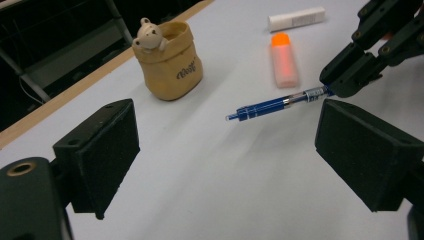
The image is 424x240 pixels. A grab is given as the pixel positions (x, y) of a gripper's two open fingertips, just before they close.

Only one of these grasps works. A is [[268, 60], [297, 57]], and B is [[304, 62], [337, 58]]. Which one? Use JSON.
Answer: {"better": "A", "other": "misses"}

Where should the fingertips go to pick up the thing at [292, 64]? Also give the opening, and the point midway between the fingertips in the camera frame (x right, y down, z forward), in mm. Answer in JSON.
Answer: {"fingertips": [[264, 63], [301, 58]], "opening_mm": 49, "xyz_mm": [99, -83, 302]}

